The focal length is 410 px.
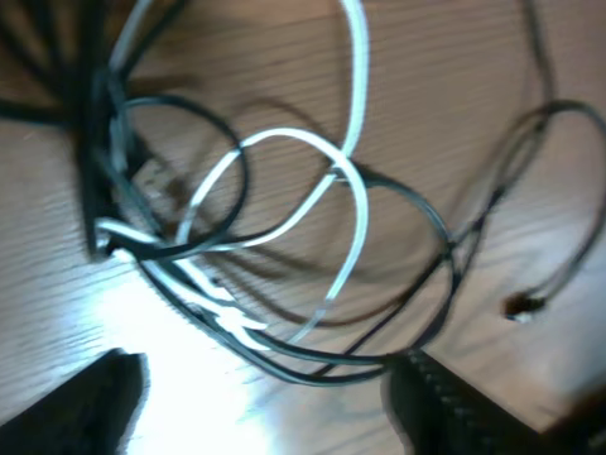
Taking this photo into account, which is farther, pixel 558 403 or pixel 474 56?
pixel 558 403

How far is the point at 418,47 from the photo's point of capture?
0.736 feet

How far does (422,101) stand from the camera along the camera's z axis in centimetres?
23.5

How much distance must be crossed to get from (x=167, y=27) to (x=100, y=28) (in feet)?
0.085

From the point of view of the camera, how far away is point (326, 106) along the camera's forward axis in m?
0.207

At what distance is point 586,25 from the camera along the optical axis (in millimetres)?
283

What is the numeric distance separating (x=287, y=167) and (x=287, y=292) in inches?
2.67

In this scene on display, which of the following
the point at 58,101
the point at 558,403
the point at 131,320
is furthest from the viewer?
the point at 558,403

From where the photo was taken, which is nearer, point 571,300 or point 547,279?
point 547,279

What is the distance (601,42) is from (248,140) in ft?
0.864

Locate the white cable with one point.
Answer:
[362,216]

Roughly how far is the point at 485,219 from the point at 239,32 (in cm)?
20.0

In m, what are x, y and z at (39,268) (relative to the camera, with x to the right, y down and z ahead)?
(-0.110, 0.017, 0.162)

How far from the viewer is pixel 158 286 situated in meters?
0.188

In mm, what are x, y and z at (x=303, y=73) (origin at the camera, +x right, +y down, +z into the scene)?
(0, -73, 197)

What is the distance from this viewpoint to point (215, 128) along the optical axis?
0.183m

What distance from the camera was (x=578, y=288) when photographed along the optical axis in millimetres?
361

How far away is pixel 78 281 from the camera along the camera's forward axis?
0.559ft
